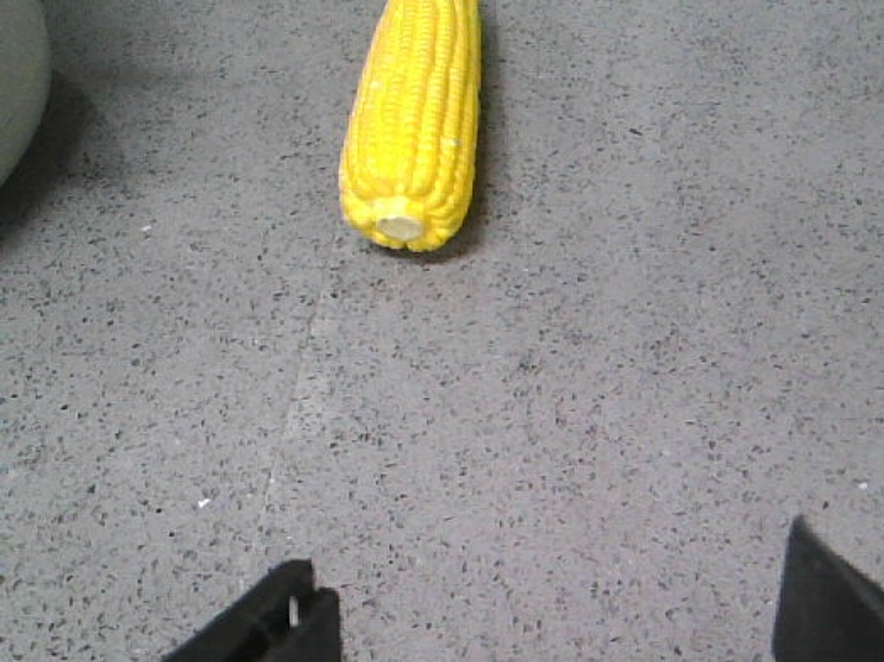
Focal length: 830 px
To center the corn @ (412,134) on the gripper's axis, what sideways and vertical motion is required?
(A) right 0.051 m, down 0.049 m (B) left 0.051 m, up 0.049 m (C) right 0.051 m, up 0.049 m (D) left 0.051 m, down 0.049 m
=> (B) left 0.051 m, up 0.049 m
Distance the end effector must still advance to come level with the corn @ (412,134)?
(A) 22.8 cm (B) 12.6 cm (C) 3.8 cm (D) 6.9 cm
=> (A) 22.8 cm
